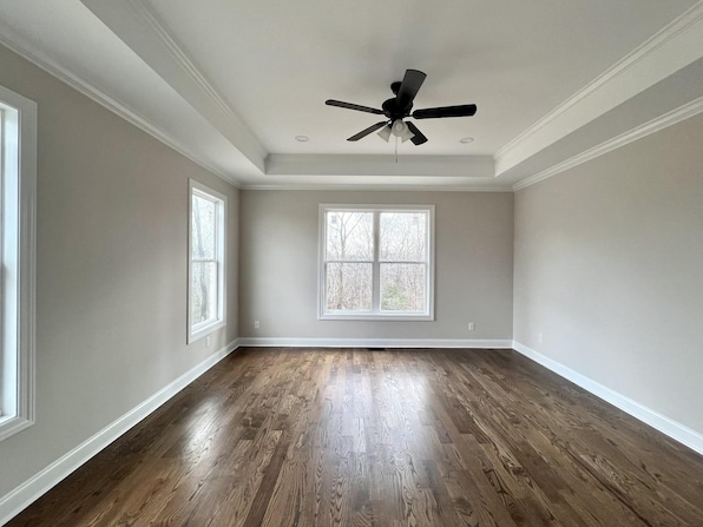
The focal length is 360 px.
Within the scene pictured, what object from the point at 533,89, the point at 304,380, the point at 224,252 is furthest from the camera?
the point at 224,252

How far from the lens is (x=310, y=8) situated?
1.98 meters

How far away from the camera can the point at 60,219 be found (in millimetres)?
2186

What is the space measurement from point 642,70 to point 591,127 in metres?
0.71

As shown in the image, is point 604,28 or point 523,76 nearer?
point 604,28

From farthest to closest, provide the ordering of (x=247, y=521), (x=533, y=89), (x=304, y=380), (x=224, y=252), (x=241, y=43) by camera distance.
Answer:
(x=224, y=252)
(x=304, y=380)
(x=533, y=89)
(x=241, y=43)
(x=247, y=521)

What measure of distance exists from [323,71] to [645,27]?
1.98 metres

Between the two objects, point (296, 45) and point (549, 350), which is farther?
point (549, 350)

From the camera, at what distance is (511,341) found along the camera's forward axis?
18.2ft

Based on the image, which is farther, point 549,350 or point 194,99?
point 549,350

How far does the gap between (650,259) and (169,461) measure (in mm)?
4018

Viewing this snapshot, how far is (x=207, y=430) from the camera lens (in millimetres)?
2854

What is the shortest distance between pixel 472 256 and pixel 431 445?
11.3 ft

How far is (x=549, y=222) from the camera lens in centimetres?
461

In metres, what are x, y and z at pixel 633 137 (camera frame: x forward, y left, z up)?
(3.18, -2.50, 1.12)

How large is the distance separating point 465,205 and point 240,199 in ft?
11.2

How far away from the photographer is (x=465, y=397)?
141 inches

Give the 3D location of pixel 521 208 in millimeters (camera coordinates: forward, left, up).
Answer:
(5300, -2500, 817)

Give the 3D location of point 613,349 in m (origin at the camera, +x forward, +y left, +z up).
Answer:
(3.49, -2.52, -0.82)

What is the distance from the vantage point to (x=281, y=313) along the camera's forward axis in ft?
18.2

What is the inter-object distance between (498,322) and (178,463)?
465 cm

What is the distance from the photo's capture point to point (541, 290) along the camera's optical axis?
4802 mm

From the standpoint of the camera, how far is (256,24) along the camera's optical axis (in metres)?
2.12
